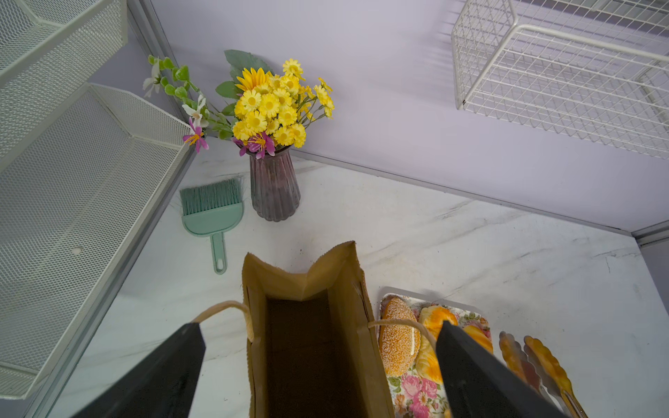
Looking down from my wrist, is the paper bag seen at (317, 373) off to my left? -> yes
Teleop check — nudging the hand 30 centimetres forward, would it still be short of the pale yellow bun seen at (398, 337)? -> no
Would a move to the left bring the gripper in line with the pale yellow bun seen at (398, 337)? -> no
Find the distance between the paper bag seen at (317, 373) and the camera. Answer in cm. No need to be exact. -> 38 centimetres
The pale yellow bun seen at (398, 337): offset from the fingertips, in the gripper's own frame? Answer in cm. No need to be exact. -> right 12 centimetres, down 28 centimetres and forward 20 centimetres
